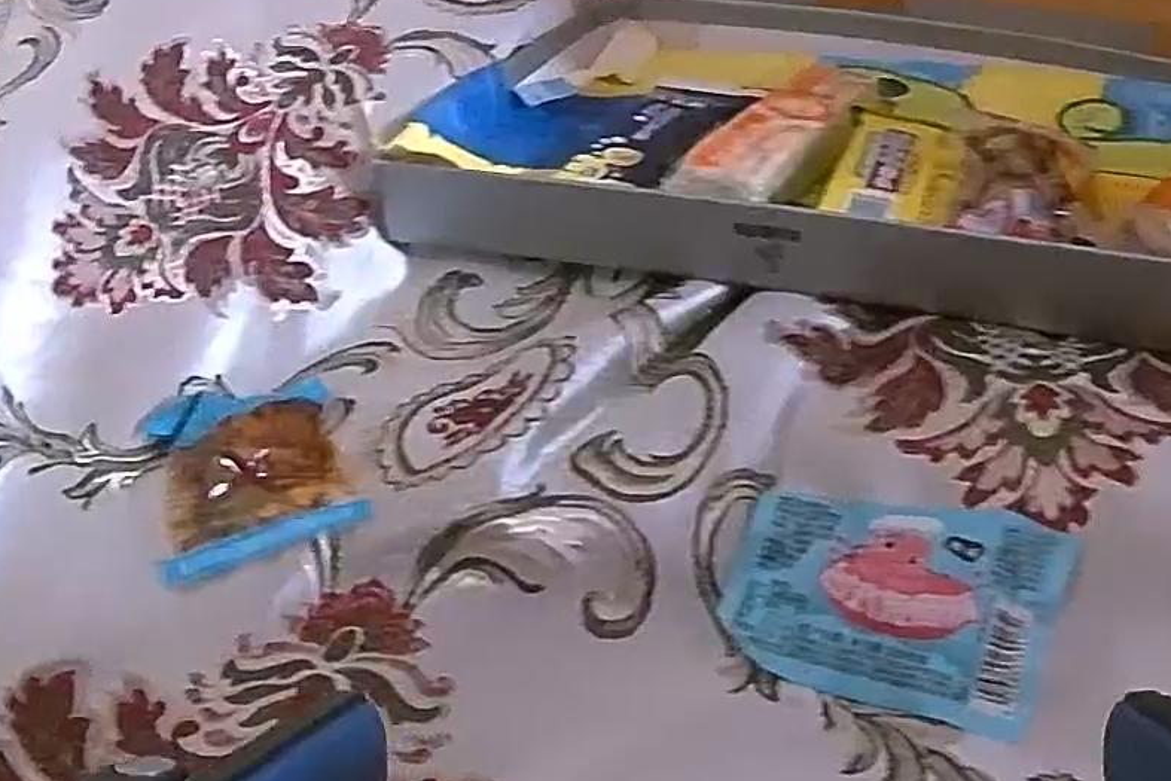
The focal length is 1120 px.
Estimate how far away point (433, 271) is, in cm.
43.6
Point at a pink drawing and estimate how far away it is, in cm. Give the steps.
Pixel: (884, 586)
Edges: (867, 529), (922, 638)
Span in the image = √((922 - 867)² + (638 - 529)²) = 122 px
Physical span ≈ 3.4 cm
Distance from the camera = focal length × physical span / span in the image = 1120 × 3.4 / 122 = 31.2 cm
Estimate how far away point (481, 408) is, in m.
0.354
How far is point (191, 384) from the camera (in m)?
0.360
